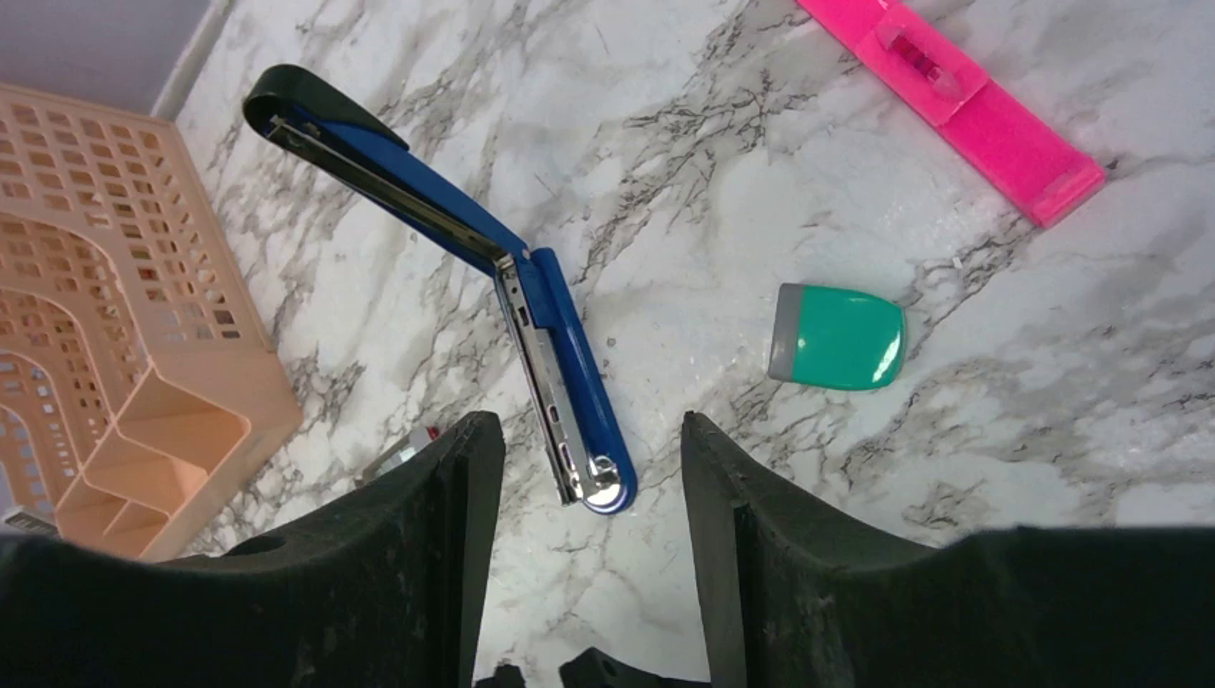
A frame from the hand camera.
Operator: To grasp the small teal block, what opening width is needed? Tell me briefly.
Robot: Something like 5.2 cm.
